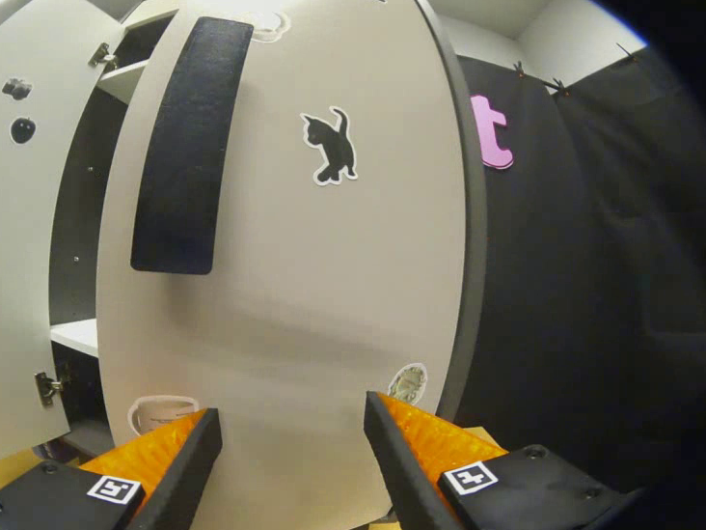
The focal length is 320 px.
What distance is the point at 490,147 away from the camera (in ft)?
2.757

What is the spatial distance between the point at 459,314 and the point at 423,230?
0.297ft

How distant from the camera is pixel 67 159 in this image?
0.285 m

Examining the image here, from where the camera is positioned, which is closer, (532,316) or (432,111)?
(432,111)

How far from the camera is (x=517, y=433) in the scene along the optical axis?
76.3 cm

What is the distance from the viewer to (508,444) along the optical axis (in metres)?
0.761

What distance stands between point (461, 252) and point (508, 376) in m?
0.748

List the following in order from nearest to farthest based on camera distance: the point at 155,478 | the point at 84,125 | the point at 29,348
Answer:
the point at 155,478 < the point at 29,348 < the point at 84,125

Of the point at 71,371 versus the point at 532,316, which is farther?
the point at 532,316

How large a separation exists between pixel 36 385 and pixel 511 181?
3.964 ft

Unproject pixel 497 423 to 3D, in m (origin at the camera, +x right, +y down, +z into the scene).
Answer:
(0.486, 0.535, 0.773)

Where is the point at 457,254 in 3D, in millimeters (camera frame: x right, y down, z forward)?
(92, -11, 259)

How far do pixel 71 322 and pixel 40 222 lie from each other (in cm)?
19.9

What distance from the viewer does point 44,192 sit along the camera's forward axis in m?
0.250

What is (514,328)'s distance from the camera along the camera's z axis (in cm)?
79.4

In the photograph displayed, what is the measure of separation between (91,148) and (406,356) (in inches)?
22.30

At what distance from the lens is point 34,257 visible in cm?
24.4

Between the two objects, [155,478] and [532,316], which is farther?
[532,316]

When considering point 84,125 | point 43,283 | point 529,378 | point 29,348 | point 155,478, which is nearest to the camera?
point 155,478

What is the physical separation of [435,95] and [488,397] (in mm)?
875

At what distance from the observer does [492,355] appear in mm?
791

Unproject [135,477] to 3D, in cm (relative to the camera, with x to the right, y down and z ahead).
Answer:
(-6.7, 8.3, 6.0)

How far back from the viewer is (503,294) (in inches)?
31.59
